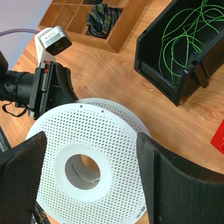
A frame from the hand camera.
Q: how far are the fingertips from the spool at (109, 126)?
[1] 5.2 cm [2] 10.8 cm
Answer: [2] 10.8 cm
